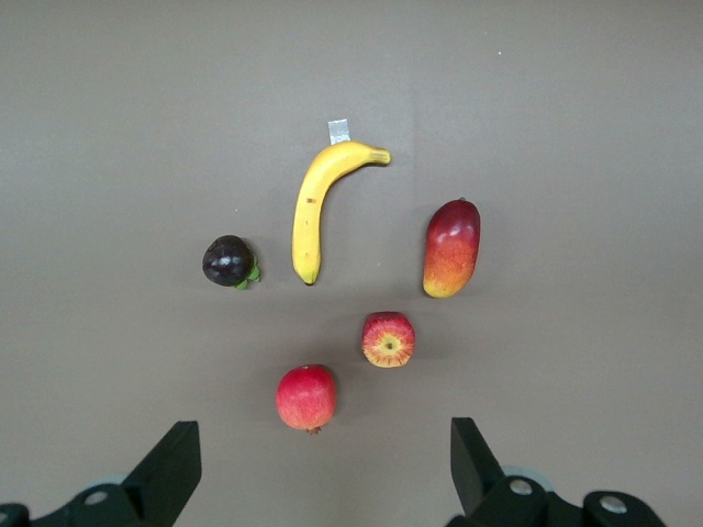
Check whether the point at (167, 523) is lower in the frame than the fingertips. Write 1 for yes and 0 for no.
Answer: 1
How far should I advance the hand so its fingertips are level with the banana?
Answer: 356 millimetres
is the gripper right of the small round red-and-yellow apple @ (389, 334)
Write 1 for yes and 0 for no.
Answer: 0
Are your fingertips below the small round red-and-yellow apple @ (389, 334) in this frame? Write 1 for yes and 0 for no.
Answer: 1
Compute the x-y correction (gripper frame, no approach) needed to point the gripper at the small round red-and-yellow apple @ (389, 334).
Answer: right by 50 millimetres, down by 45 millimetres
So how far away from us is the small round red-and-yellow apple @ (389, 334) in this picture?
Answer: 502 millimetres
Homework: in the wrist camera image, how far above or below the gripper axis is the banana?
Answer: up by 164 millimetres
